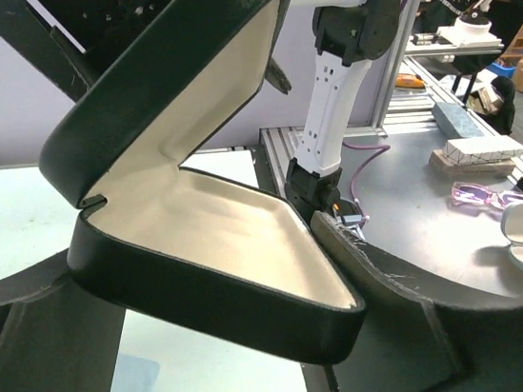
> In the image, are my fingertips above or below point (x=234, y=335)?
Above.
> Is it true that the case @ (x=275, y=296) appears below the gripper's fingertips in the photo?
Yes.
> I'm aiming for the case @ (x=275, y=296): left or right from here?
Right.
